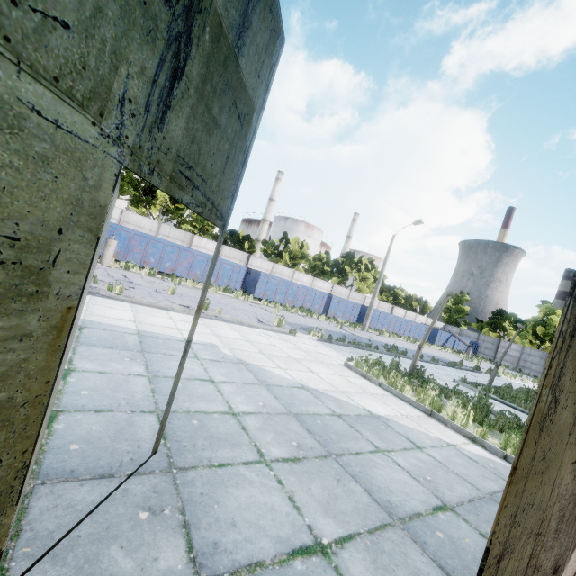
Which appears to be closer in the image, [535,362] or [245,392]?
[245,392]

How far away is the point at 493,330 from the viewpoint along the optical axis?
47.8 m

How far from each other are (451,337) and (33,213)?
44.4 meters

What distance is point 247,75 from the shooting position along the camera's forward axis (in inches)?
81.8

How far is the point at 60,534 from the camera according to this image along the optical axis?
180 centimetres

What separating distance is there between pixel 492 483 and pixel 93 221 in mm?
5912

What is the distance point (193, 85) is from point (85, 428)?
3.10 meters

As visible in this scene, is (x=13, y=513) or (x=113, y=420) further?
(x=113, y=420)

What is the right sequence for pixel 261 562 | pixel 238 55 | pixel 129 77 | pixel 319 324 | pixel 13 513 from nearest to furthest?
1. pixel 129 77
2. pixel 13 513
3. pixel 238 55
4. pixel 261 562
5. pixel 319 324

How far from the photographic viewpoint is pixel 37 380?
1.18m

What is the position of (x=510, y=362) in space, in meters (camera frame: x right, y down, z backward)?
(32.10, 10.70, -41.50)

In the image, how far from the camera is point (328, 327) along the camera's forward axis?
1983cm

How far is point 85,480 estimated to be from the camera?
223cm

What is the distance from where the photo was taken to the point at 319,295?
25.9 metres

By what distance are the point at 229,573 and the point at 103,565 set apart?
77 cm

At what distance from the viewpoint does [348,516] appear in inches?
107

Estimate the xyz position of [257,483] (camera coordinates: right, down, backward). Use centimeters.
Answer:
(-29, 189, -278)

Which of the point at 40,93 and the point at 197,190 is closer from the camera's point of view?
the point at 40,93

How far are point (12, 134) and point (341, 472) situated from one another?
3.92m

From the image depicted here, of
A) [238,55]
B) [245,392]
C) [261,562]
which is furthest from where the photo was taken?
[245,392]

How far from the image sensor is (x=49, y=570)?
63.2 inches

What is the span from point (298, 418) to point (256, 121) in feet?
13.1

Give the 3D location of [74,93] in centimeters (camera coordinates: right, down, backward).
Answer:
(-72, -66, -98)
